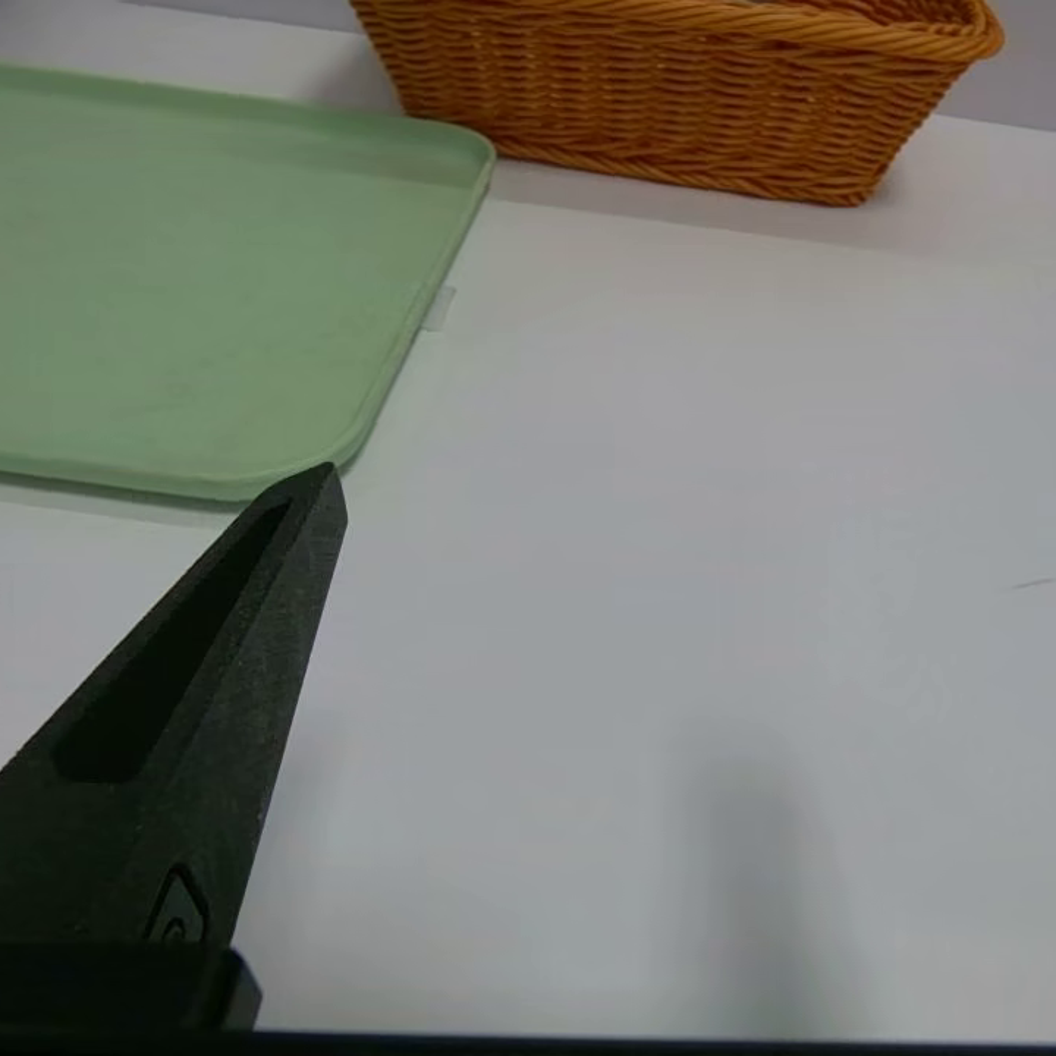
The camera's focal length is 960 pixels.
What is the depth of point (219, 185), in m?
0.39
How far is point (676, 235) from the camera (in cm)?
40.2
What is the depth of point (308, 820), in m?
0.19
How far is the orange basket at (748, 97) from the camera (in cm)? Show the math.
Actual size ≈ 23.7 cm
Opposite edges: (402, 102), (937, 102)
Apparent size = 937 − 402 = 535 px
Distance = focal length × actual size / apparent size = 960 × 23.7 / 535 = 42.5 cm
